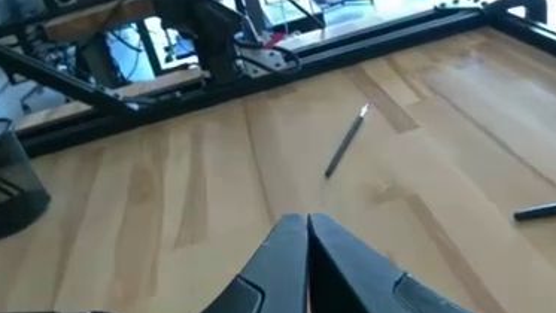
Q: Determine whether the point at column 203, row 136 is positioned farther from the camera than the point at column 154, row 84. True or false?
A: false
